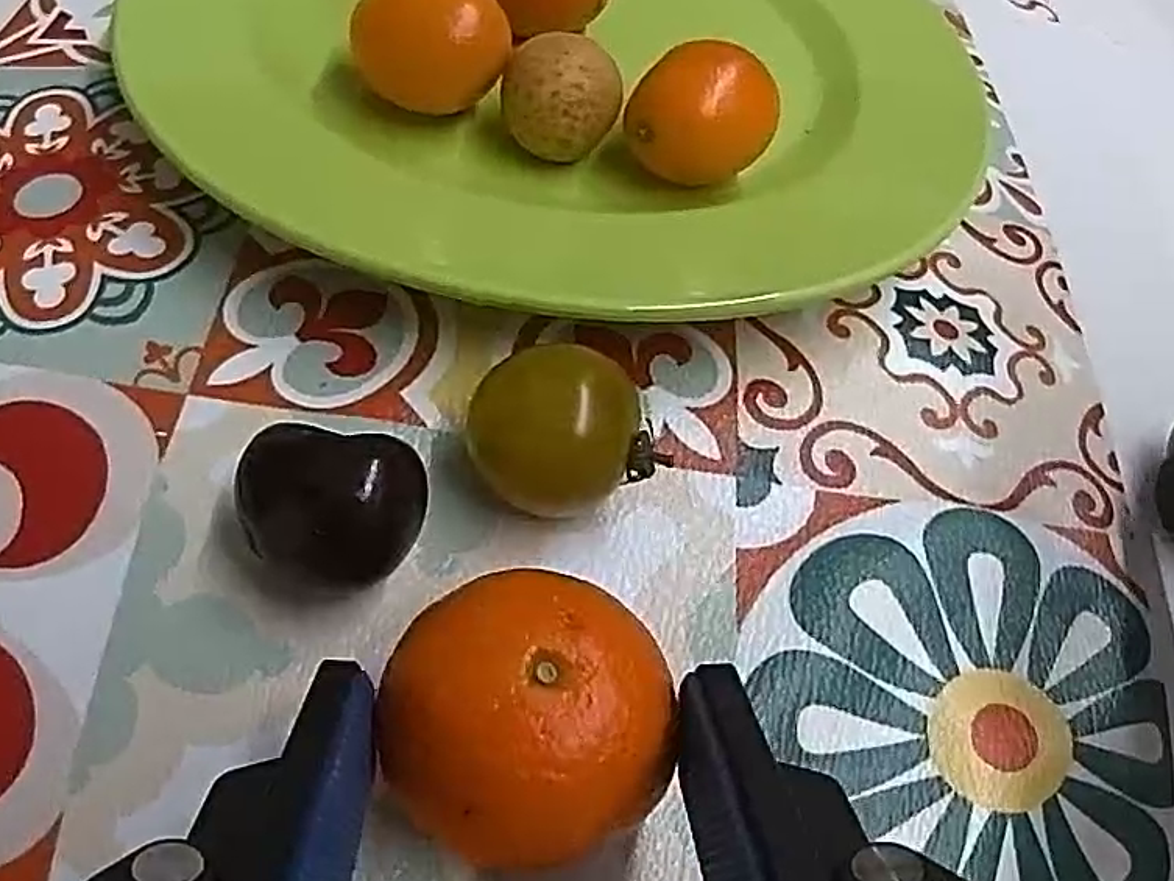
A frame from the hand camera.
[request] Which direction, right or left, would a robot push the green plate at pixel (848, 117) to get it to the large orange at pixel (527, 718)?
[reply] left
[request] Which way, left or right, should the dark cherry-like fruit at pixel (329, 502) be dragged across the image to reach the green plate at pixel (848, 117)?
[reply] right
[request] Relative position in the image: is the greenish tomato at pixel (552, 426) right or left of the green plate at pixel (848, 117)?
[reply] left
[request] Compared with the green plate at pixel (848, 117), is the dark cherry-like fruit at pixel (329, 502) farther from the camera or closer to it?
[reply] closer
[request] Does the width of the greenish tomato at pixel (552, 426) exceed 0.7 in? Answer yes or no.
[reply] yes
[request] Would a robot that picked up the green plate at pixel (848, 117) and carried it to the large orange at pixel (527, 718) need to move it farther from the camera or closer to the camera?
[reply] closer
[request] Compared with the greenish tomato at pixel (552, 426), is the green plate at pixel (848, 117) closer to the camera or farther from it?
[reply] farther
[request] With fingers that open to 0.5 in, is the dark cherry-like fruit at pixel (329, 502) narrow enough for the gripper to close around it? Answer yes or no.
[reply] no
